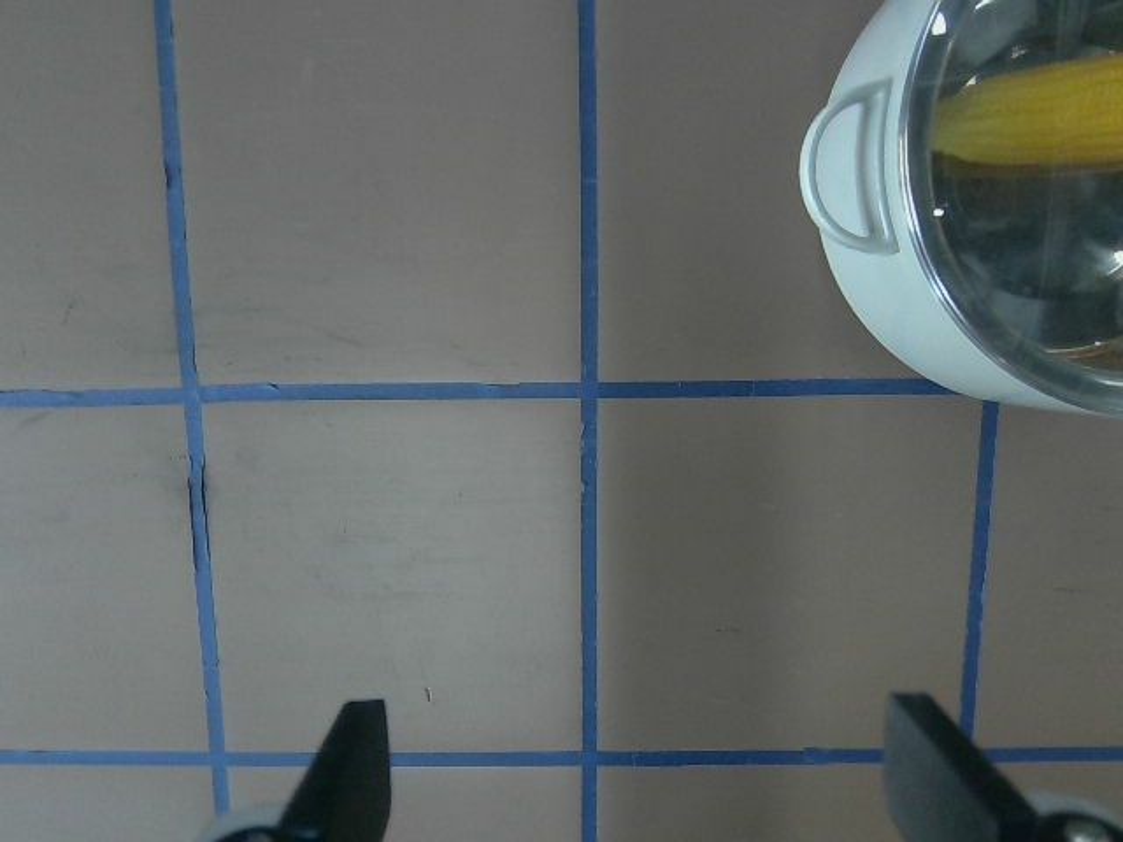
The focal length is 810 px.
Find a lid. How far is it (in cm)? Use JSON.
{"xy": [1011, 123], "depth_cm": 37.8}
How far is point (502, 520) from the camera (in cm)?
49.8
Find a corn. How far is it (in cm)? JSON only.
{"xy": [1050, 114], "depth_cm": 37.5}
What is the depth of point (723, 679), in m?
0.512
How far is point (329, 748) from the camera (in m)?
0.127
